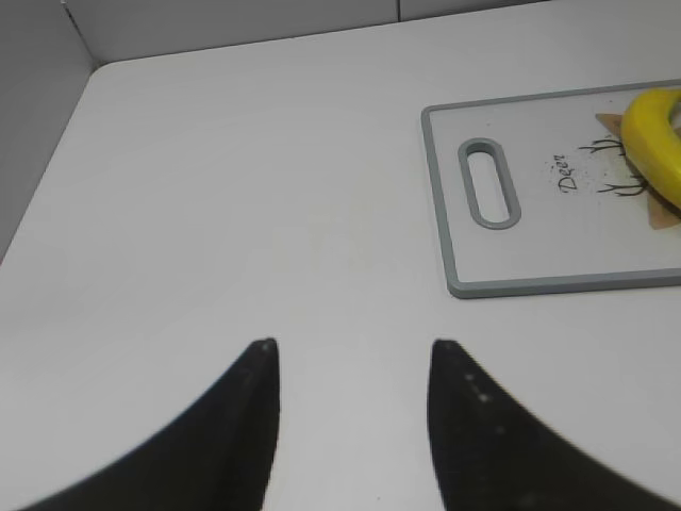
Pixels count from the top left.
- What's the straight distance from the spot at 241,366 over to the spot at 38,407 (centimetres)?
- 35.7 centimetres
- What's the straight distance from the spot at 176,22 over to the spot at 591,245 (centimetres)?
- 53.6 centimetres
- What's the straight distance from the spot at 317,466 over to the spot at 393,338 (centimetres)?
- 10.2 centimetres
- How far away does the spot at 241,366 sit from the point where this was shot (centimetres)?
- 10.2 centimetres
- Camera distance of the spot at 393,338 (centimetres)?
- 38.0 centimetres
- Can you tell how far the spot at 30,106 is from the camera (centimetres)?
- 54.1 centimetres
